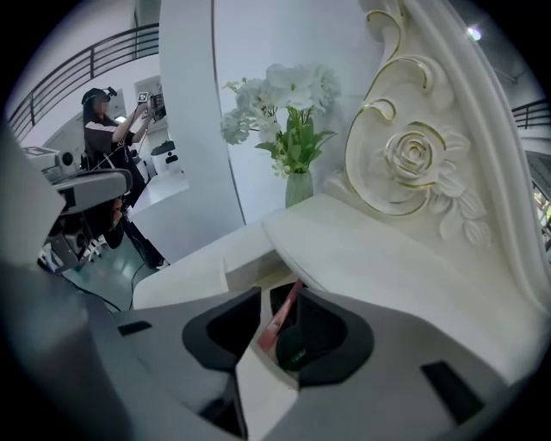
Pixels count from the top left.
Q: what depth is the drawer @ (245, 273) at
Tell me briefly.
A: The distance between the lens and the drawer @ (245, 273) is 16.1 cm.
Q: The spot at (294, 126) vs the spot at (368, 270): how much deeper into the scene is the first? Tell me briefly.
A: Depth-wise, the spot at (294, 126) exceeds the spot at (368, 270) by 3.0 cm.
Q: How much is the distance from the drawer @ (245, 273) to the spot at (380, 210)? Tell me briefly.
A: The Euclidean distance from the drawer @ (245, 273) to the spot at (380, 210) measures 19.6 cm.
Q: Give me the range from the camera to the spot at (380, 210). Tell me briefly.
A: Seen from the camera, the spot at (380, 210) lies at a depth of 14.4 cm.
